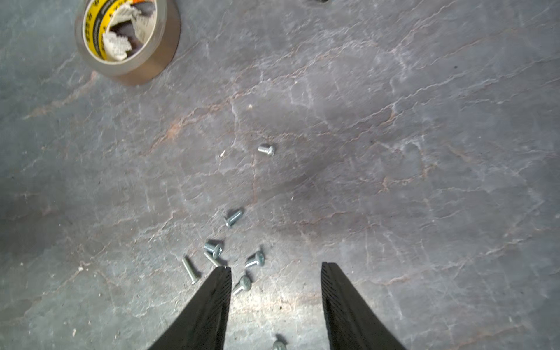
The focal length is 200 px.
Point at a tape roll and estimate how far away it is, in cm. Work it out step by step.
Location: (146, 69)
Edge pixels: (76, 43), (178, 43)
Apparent size = 178 − 76 = 102 px
Physical size ≈ 10.0 cm
Depth = focal length × physical size ÷ apparent size = 200 × 10.0 ÷ 102 = 19.6 cm
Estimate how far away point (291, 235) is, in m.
0.165
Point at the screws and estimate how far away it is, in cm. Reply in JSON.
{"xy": [232, 217], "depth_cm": 16.8}
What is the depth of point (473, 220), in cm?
14.7
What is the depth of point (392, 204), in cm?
15.6
